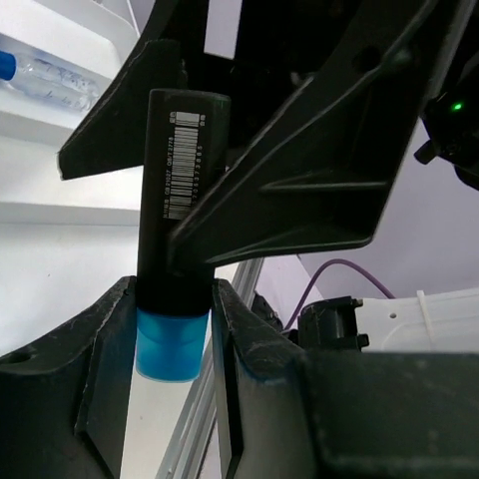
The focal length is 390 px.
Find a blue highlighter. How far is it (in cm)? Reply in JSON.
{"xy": [189, 122], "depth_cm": 11.5}
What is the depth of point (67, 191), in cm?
36.3
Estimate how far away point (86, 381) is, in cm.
7.6
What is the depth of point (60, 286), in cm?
32.3
